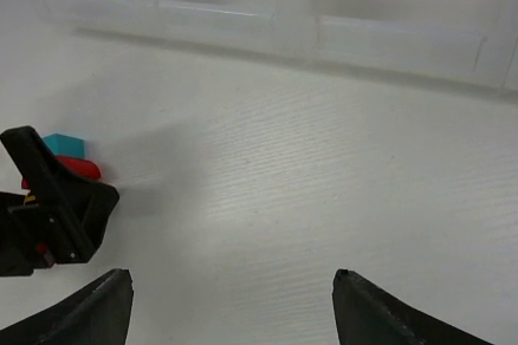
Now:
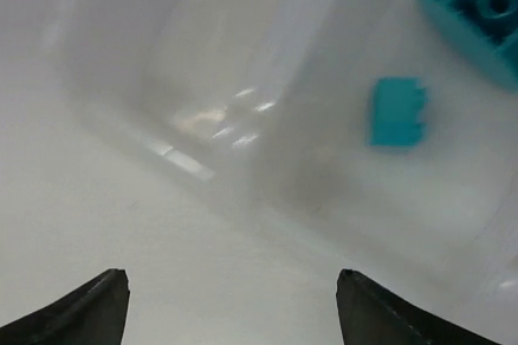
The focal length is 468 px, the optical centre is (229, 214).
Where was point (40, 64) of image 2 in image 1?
[13, 13]
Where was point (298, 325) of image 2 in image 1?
[213, 110]
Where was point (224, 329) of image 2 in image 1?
[164, 138]
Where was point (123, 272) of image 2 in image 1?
on the gripper
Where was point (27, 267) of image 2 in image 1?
hidden
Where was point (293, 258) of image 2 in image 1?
[200, 64]
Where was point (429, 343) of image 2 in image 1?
on the gripper
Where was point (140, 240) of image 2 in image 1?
[97, 102]
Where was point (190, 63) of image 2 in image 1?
out of view
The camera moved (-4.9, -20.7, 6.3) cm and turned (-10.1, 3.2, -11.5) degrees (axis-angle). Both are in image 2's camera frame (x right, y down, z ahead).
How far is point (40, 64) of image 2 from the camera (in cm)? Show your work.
Match in image 1: (13, 13)
Lens distortion: small
Corrected for the turn = (13, 13) rotated by (10.1, -3.2, 11.5) degrees = (15, -151)
Shift in y = -151 - 64 = -215 px
Pixels from centre = -151 - 214 = -365 px
Depth = (focal length * move down - pixels from centre * move ahead) / shift = (468 * (-20.7) - (-365) * 6.3) / (-215) = (-9687.6 - (-2299.5)) / (-215) = -7388.1 / (-215) = 34.4 cm
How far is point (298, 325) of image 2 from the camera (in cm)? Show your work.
Match in image 1: (213, 110)
Lens distortion: small
Corrected for the turn = (213, 110) rotated by (10.1, -3.2, 11.5) degrees = (216, 15)
Shift in y = 15 - 325 = -310 px
Pixels from centre = 15 - 214 = -199 px
Depth = (focal length * move down - pixels from centre * move ahead) / shift = (468 * (-20.7) - (-199) * 6.3) / (-310) = (-9687.6 - (-1253.7)) / (-310) = -8433.9 / (-310) = 27.2 cm
